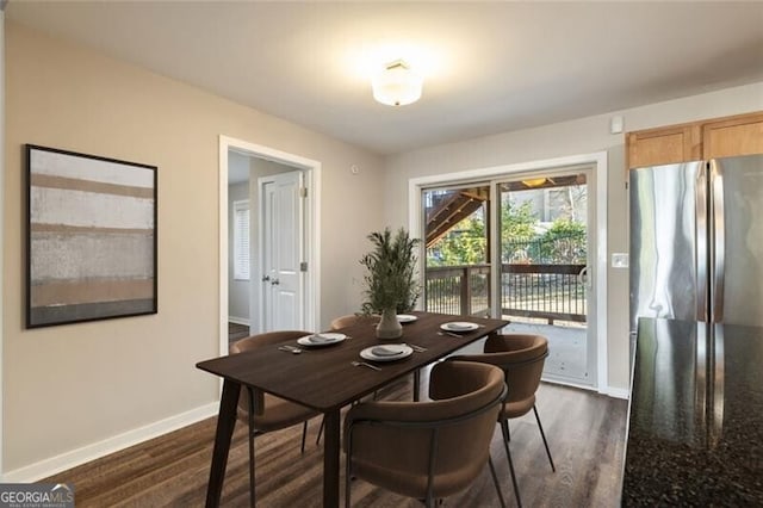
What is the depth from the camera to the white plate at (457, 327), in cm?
221.1
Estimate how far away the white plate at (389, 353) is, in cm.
168.2
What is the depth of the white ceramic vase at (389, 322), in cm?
205.1
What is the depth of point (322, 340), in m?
1.957
